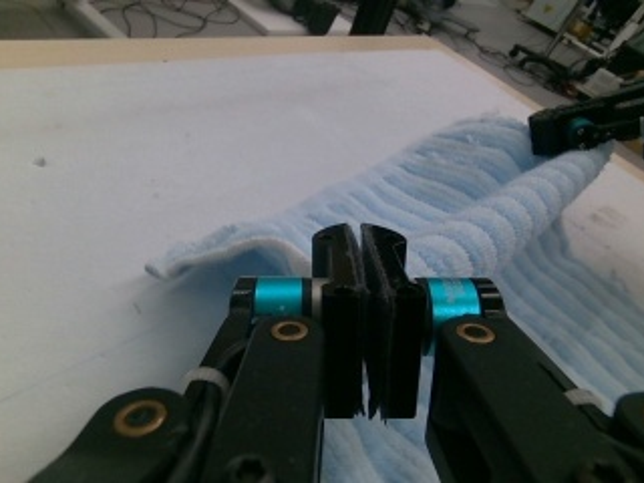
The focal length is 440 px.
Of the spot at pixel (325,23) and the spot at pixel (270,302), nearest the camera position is the spot at pixel (270,302).
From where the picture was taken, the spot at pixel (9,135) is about 22.2 cm away.
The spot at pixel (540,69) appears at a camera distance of 313.5 cm.
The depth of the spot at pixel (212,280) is 19.8 cm.
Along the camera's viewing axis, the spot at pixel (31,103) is 24.5 cm out.
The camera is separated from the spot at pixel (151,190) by 22.8 cm.
